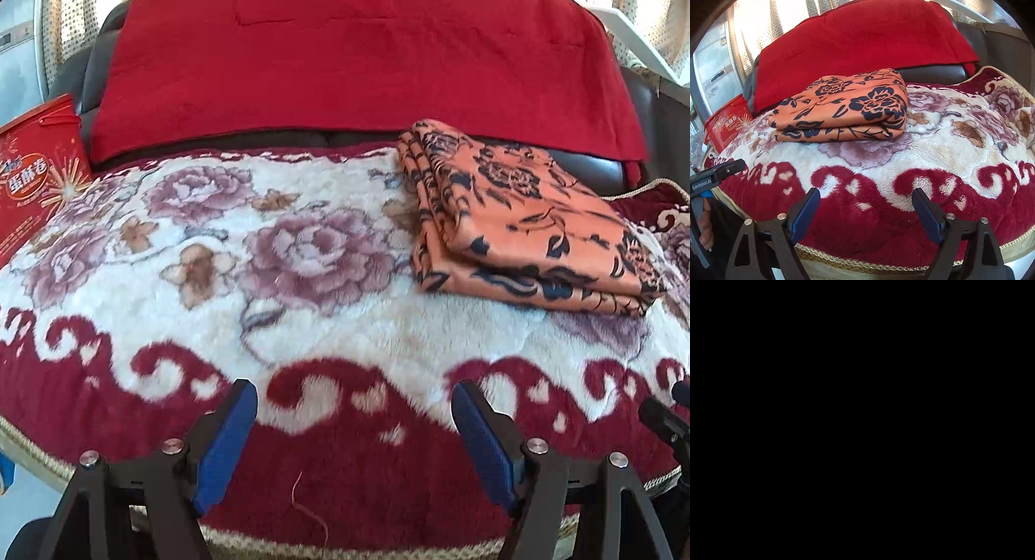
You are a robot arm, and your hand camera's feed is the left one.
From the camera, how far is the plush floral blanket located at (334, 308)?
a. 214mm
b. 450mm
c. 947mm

a

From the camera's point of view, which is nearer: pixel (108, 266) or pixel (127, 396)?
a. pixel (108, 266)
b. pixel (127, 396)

b

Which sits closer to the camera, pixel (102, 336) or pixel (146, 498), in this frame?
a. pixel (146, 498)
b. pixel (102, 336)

a

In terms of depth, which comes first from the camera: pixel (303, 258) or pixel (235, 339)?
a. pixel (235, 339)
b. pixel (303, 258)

a

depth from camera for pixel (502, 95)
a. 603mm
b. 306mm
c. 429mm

c

